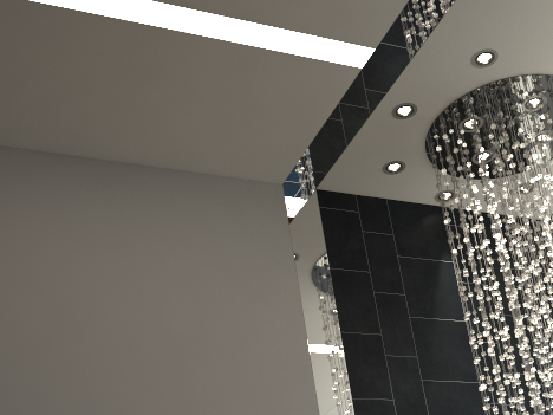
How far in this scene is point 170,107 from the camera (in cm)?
748

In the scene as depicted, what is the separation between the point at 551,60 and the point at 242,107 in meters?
2.21

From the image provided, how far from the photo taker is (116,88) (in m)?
7.25

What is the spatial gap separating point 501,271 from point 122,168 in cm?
301

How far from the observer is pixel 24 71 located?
701cm

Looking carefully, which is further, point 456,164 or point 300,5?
point 456,164

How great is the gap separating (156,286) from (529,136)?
298cm

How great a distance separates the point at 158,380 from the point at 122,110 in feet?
6.09

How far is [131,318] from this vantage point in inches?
285

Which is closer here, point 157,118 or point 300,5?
point 300,5

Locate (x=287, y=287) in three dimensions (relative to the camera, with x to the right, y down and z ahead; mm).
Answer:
(83, 612, 7921)

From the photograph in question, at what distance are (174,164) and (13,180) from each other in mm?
1201

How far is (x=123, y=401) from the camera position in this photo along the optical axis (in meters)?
6.88

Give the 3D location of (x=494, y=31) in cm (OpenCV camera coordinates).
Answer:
(147, -115, 722)

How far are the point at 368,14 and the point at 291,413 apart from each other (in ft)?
8.96

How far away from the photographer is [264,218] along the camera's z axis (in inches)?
323

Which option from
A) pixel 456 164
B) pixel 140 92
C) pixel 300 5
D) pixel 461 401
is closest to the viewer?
pixel 300 5

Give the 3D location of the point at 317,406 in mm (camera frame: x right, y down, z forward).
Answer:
(291, 1444, 7446)

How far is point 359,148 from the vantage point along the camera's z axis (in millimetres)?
8166

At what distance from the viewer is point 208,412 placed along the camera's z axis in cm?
707

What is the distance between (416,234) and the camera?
28.7 feet

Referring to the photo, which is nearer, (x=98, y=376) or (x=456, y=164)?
(x=98, y=376)

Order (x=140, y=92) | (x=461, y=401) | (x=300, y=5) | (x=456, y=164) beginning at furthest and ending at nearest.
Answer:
(x=456, y=164), (x=461, y=401), (x=140, y=92), (x=300, y=5)
